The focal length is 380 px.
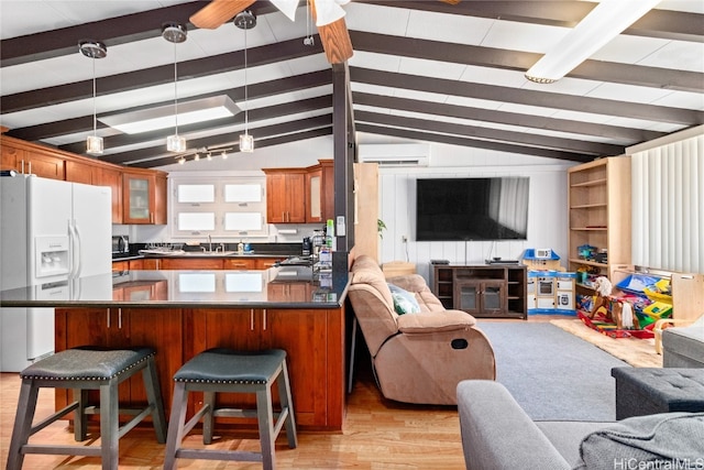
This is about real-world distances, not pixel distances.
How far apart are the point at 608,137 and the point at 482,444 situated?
4.79 meters

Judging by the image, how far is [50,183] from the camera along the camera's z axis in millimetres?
3590

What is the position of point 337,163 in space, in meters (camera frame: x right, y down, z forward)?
(-0.13, -0.62, 3.29)

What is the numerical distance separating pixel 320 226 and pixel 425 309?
10.2ft

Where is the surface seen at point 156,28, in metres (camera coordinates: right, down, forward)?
(-1.32, -1.39, 2.54)

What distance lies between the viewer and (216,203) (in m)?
6.42

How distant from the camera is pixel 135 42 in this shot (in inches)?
116

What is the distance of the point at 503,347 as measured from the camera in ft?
13.1

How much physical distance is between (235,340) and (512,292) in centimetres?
460

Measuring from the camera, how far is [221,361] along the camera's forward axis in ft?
6.10

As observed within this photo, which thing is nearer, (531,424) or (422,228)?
(531,424)

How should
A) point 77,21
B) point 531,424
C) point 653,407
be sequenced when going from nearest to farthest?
point 531,424 < point 653,407 < point 77,21

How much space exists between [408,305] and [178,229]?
15.9 ft

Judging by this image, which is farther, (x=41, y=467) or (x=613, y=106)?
(x=613, y=106)

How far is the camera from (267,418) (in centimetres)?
173

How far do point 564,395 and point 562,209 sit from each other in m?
3.94

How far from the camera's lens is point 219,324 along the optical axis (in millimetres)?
2225

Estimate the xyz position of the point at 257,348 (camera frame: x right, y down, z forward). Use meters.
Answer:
(-0.55, 0.67, 2.22)

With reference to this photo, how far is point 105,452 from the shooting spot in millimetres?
1737

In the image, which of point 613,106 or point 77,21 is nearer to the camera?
point 77,21

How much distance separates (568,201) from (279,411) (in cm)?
541

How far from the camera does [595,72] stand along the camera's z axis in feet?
10.1

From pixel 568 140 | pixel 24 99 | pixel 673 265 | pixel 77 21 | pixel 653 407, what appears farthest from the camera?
pixel 568 140
